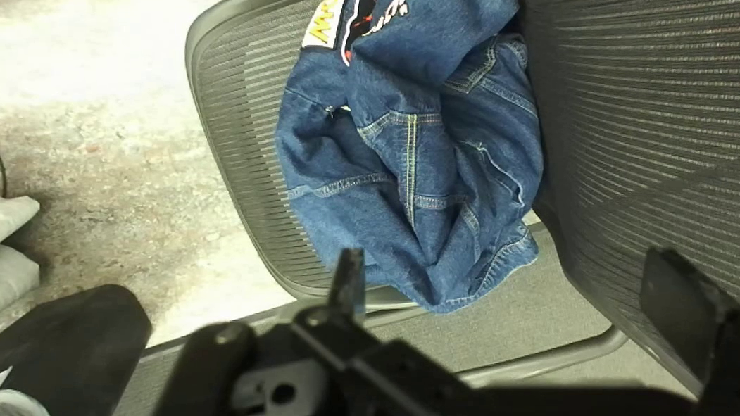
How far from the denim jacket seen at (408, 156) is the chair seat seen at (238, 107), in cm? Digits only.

31.9

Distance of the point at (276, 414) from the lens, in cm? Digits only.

11.8

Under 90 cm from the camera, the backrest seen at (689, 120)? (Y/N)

Y

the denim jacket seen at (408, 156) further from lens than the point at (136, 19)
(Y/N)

N

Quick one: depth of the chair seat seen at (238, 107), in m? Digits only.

0.774

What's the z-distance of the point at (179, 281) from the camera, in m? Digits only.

1.398

